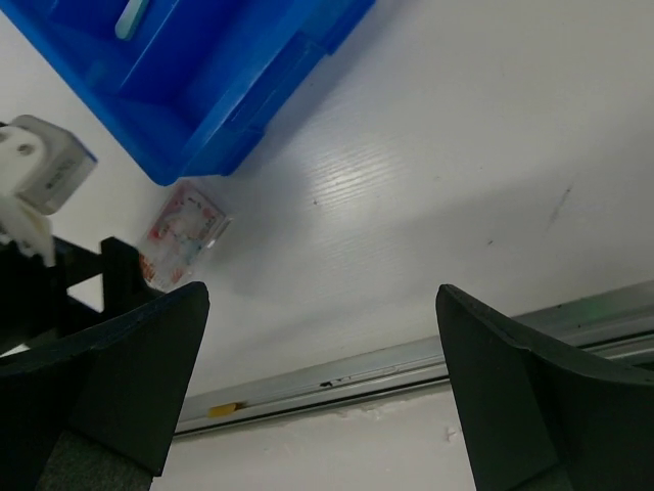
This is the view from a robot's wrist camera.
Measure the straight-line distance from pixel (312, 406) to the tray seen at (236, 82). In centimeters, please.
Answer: Estimated: 28.3 cm.
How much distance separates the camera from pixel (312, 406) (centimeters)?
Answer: 37.2 cm, roughly.
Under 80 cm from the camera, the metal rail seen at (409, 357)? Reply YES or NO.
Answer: YES.
